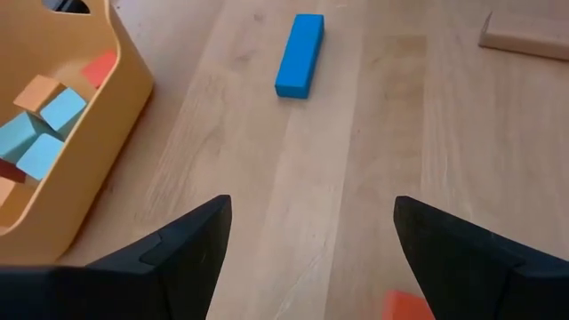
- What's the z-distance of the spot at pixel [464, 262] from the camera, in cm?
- 7.1 cm
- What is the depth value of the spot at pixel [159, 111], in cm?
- 24.3 cm
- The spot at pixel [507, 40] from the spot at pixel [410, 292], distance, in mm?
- 189 mm
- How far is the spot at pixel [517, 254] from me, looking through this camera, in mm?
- 63 mm
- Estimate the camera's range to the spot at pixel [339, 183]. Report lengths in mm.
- 192 mm
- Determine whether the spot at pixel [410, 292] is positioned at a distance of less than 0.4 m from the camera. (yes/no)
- yes
